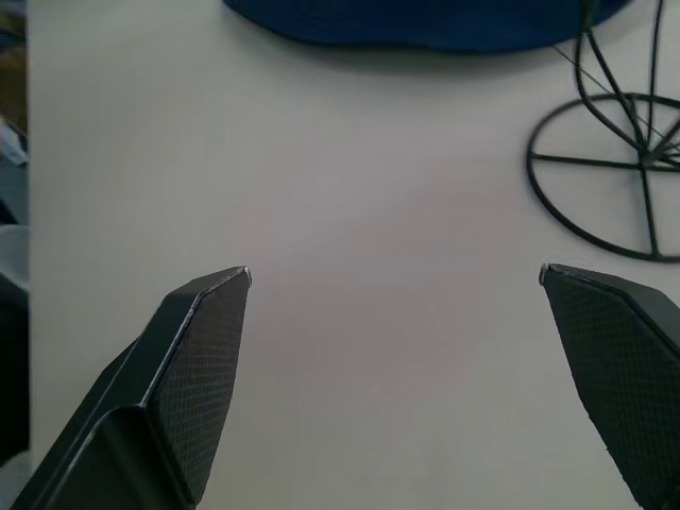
**Quick one: depth of the surface at x=114, y=367? Round it.**
6 cm.

**Which sits in front relative to the camera, the surface at x=608, y=379 or the surface at x=612, y=105?**
The surface at x=608, y=379.

**camera to the surface at x=166, y=393 distance pls
Round it.**
6 cm.

**I want to know how far the surface at x=596, y=364 is from the surface at x=646, y=185. Round it.**
20 cm.

**The surface at x=177, y=491 or the surface at x=646, y=185, farther from camera?**
The surface at x=646, y=185.

**Need depth of the surface at x=596, y=364 from the camera. Round it.**
8 cm.

**distance the surface at x=177, y=491 and the surface at x=612, y=105
Round it.**
30 cm.

